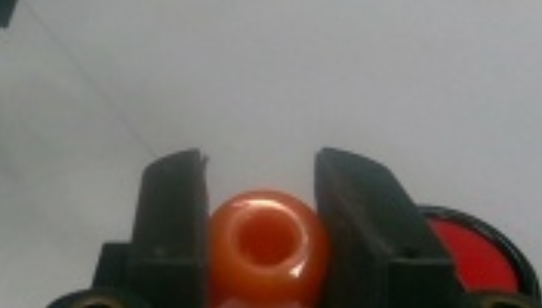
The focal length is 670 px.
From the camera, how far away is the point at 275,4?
40.7 centimetres

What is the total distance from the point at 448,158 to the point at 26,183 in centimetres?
18.6

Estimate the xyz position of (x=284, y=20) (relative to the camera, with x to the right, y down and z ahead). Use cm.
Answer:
(0.7, -7.8, 39.4)

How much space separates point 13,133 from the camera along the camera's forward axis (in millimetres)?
321

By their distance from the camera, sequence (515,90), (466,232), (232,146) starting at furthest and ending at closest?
(515,90) → (232,146) → (466,232)

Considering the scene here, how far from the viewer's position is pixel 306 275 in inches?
3.57

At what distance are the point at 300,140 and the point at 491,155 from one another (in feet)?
0.269

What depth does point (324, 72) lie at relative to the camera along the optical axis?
1.149 ft

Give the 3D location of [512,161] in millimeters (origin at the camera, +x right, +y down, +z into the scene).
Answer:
(101, 3, 293)

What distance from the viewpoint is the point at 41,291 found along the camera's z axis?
0.809 ft

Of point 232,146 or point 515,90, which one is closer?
point 232,146

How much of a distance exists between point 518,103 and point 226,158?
0.455 ft

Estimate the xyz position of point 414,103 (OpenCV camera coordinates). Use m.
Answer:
(0.067, -0.024, 0.327)

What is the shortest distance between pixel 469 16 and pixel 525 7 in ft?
0.106

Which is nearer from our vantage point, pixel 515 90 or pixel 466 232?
pixel 466 232

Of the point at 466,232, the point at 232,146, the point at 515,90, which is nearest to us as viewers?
the point at 466,232

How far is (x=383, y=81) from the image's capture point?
0.343 meters

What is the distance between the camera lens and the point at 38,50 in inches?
14.99

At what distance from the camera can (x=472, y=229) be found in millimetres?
247

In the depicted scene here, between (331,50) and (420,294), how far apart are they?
0.987 feet

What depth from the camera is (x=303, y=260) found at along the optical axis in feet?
0.298
